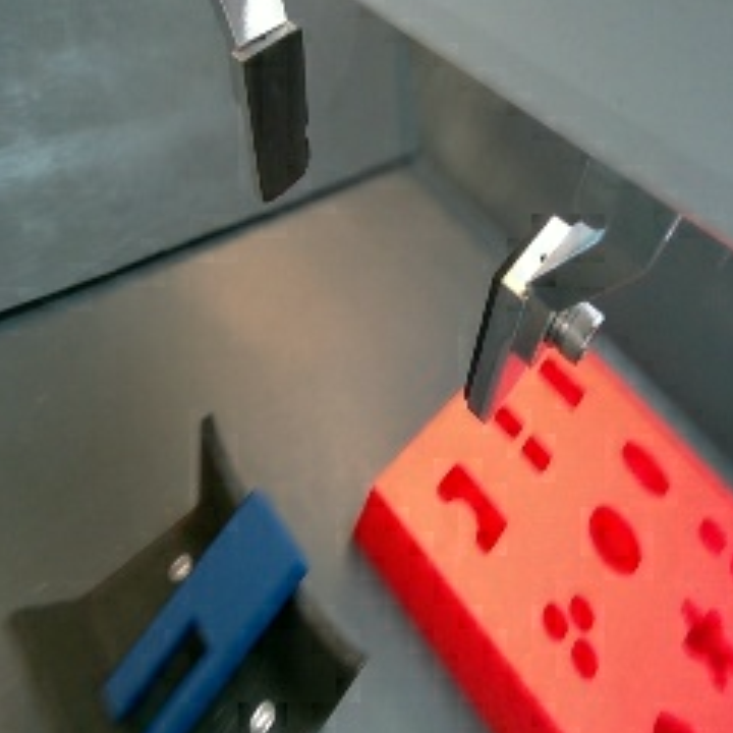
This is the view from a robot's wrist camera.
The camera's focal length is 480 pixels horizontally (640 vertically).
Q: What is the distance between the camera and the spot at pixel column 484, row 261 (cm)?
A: 52.8
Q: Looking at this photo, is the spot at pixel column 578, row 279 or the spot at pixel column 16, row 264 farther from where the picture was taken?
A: spot at pixel column 16, row 264
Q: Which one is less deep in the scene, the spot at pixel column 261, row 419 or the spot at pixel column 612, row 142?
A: spot at pixel column 612, row 142
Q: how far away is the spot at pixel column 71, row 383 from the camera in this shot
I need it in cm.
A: 31.2
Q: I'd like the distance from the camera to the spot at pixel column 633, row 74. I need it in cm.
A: 6.2
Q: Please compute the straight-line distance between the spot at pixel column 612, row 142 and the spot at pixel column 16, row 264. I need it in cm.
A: 37.8
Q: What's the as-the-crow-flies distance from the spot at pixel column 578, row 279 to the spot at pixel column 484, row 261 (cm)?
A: 44.5
